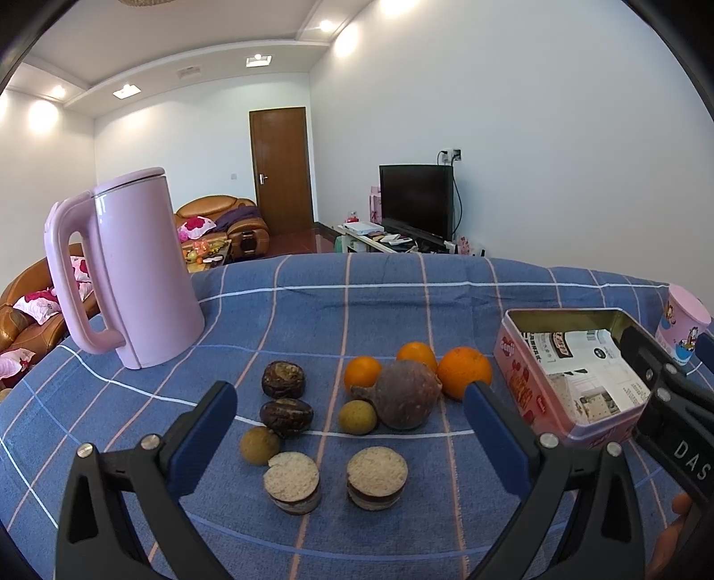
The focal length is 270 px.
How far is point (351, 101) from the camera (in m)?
2.323
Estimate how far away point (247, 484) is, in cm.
14.3
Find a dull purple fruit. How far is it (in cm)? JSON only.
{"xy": [405, 393], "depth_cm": 16.7}
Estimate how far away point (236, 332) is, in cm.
30.9
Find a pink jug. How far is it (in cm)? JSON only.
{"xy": [122, 220], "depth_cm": 19.1}
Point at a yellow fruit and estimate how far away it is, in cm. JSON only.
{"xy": [415, 351], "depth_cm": 22.2}
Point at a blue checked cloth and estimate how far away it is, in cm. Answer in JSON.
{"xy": [318, 311], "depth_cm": 31.2}
